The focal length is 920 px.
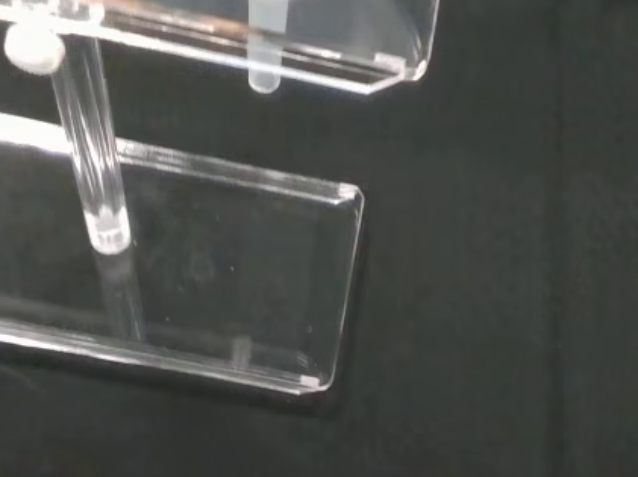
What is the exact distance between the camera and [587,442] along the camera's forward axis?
36.5 centimetres

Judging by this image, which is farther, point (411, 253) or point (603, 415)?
point (411, 253)

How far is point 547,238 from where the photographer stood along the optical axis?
41.0 centimetres

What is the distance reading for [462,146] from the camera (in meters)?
0.429

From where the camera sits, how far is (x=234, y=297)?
0.377m

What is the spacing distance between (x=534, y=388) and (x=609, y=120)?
15.0 centimetres

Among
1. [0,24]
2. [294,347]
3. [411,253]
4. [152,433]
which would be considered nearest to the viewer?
[152,433]

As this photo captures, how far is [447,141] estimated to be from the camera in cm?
42.9

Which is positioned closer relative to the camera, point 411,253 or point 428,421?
point 428,421

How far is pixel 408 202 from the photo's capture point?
0.410m

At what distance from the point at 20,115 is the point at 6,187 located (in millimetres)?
36

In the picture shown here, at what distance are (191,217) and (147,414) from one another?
87 millimetres

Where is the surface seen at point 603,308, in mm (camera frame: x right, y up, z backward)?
(123, -30, -396)

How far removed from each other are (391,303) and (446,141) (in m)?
0.090

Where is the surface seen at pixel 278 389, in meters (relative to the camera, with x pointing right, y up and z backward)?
(-0.016, -0.059, -0.360)

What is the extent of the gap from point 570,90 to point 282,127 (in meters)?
0.146

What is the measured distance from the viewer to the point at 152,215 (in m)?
0.390

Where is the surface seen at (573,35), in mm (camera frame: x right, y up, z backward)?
(130, 104, -472)

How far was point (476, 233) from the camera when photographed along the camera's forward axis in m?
0.406

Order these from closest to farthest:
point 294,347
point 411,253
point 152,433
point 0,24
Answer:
point 152,433, point 294,347, point 411,253, point 0,24

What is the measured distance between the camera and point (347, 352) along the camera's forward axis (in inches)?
14.63

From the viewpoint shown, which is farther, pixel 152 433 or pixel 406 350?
pixel 406 350

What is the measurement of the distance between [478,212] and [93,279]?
168 mm
